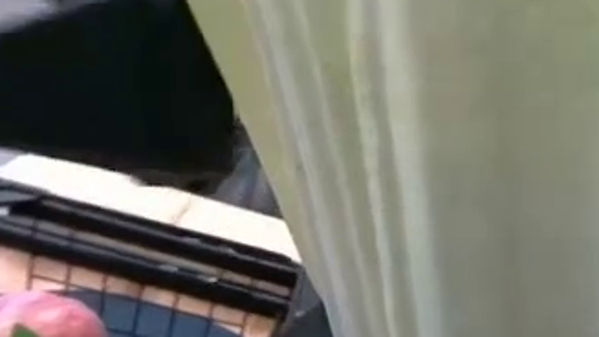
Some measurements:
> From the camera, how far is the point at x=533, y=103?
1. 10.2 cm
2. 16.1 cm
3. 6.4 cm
3
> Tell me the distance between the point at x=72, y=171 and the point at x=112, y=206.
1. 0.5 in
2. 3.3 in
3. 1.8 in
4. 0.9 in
2
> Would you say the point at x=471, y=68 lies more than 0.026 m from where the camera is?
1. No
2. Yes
2
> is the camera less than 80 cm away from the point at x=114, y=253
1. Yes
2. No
1
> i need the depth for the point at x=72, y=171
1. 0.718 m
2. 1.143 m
1
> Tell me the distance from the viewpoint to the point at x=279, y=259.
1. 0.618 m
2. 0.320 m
1
